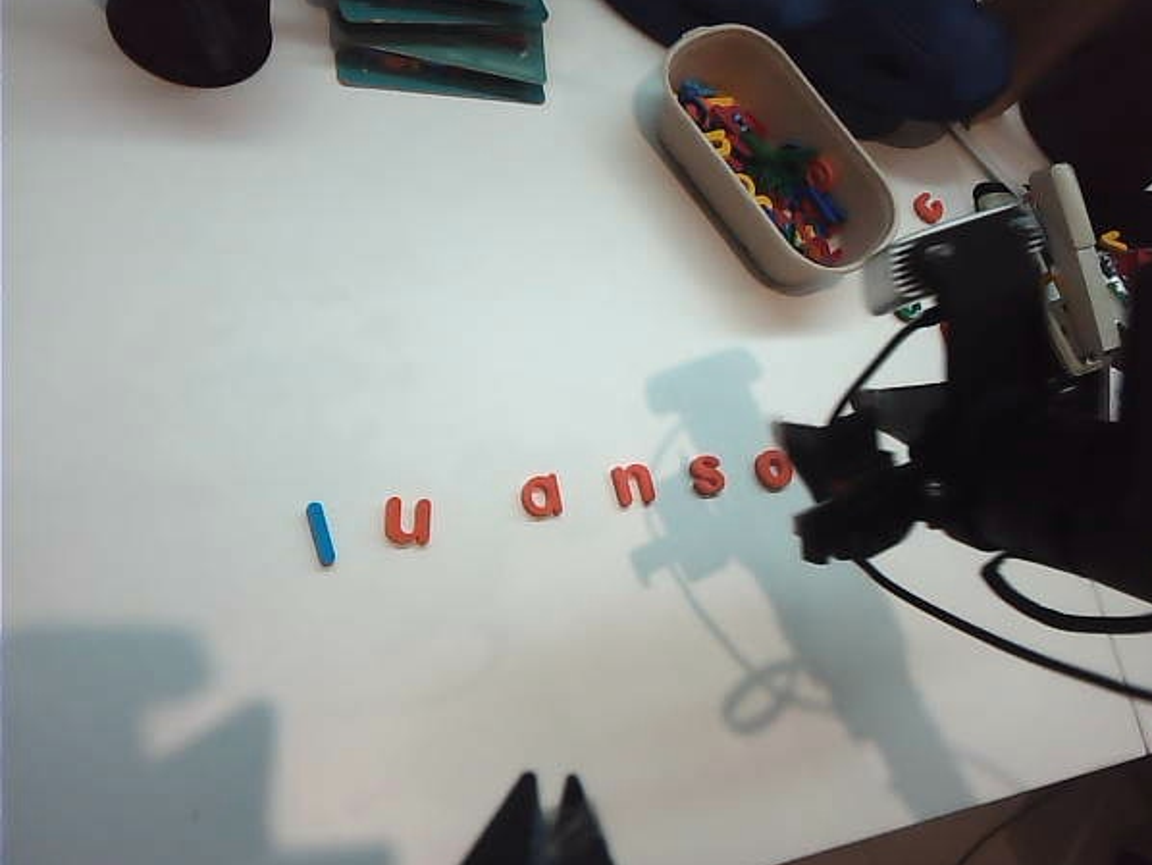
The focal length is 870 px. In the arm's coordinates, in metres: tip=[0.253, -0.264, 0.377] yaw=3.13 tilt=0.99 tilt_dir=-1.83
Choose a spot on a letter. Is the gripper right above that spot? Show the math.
Letter: pixel (420, 530)
Spot straight below the gripper: (325, 851)
Error right in the image ≈ 0.021 m
Error up in the image ≈ 0.150 m
Image right, in the arm's axes = (cos(yaw), sin(yaw)) = (cos(3.13), sin(3.13)) = (-1.000, 0.012)
Image up, in the arm's axes = (-sin(yaw), cos(yaw)) = (-0.012, -1.000)
Move = error right × image right + error up × image up = 0.021 × (-1.000, 0.012) + 0.150 × (-0.012, -1.000) = (-0.023, -0.150) m
New position = tip + move = (0.253, -0.264) + (-0.023, -0.150) = (0.230, -0.414) m
Distance to move = √((-0.023)² + (-0.150)²) = 0.152 m
Lined up (within 0.02 m)? 0.152 ≥ 0.02, so no
